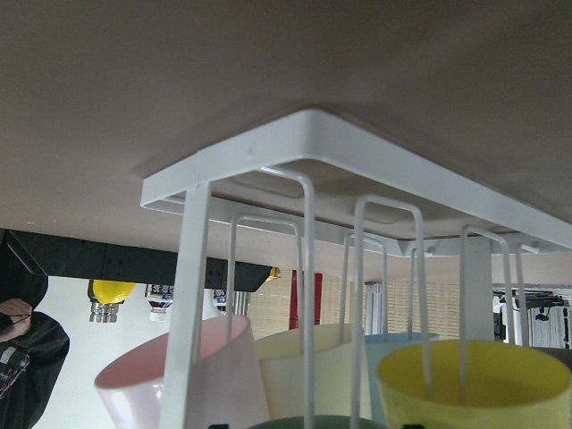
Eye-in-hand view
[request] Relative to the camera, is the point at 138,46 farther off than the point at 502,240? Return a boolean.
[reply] False
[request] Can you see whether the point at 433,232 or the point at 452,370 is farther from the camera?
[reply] The point at 433,232
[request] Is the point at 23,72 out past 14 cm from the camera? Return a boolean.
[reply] False
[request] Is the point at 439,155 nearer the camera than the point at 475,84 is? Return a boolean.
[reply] False
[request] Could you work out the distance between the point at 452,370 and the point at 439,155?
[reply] 11.6 cm
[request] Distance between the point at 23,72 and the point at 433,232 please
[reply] 26.7 cm
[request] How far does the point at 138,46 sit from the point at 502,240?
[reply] 21.7 cm
